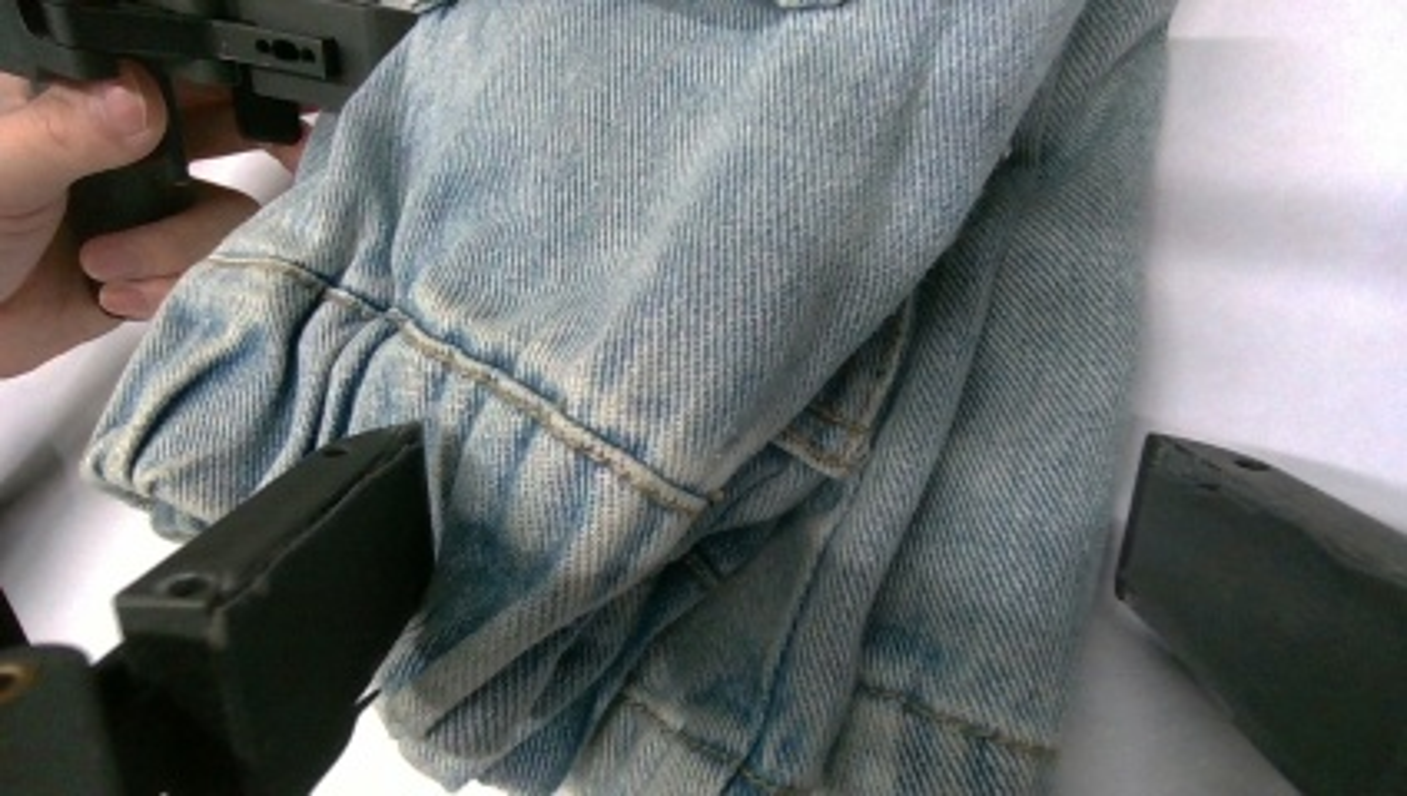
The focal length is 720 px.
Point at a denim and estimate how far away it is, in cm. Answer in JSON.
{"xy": [705, 247], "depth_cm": 9.4}
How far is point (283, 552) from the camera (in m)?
0.066
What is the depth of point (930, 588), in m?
0.110
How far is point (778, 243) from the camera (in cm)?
9.3
